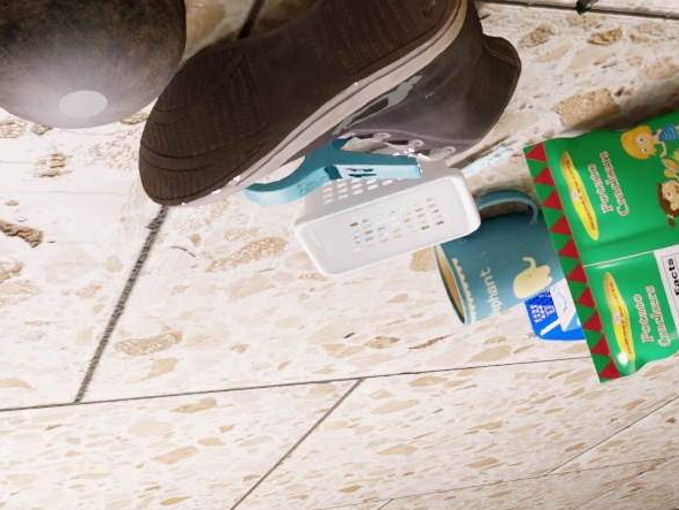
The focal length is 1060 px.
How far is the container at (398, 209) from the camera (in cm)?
78.7
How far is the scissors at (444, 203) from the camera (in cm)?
84.1
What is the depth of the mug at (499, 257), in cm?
90.8
